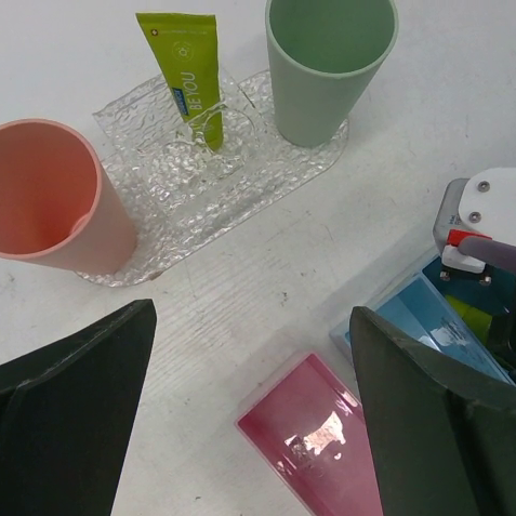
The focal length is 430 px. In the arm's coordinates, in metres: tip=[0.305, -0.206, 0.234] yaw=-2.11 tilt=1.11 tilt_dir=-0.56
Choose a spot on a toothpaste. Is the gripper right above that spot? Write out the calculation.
Toothpaste: at (182, 40)
Spot straight below the gripper: (248, 341)
Offset right in the image ~ -0.045 m
Offset up in the image ~ 0.172 m
Image right, in the arm's axes = (cos(yaw), sin(yaw)) = (cos(-2.11), sin(-2.11)) = (-0.513, -0.858)
Image up, in the arm's axes = (-sin(yaw), cos(yaw)) = (0.858, -0.513)
Move = offset right * image right + offset up * image up = -0.045 * (-0.513, -0.858) + 0.172 * (0.858, -0.513) = (0.171, -0.050) m
New position = tip + move = (0.305, -0.206) + (0.171, -0.050) = (0.476, -0.256) m
Length of the move = sqrt(0.171**2 + (-0.050)**2) = 0.178 m
Lined up (within 0.02 m)? 0.178 >= 0.02, so no
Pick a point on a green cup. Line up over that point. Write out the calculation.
Green cup: at (328, 45)
Spot straight below the gripper: (248, 341)
Offset right in the image ~ 0.060 m
Offset up in the image ~ 0.235 m
Image right, in the arm's axes = (cos(yaw), sin(yaw)) = (cos(-2.11), sin(-2.11)) = (-0.513, -0.858)
Image up, in the arm's axes = (-sin(yaw), cos(yaw)) = (0.858, -0.513)
Move = offset right * image right + offset up * image up = 0.060 * (-0.513, -0.858) + 0.235 * (0.858, -0.513) = (0.171, -0.172) m
New position = tip + move = (0.305, -0.206) + (0.171, -0.172) = (0.476, -0.378) m
Length of the move = sqrt(0.171**2 + (-0.172)**2) = 0.243 m
Lined up to begin with (within 0.02 m)? 0.243 >= 0.02, so no
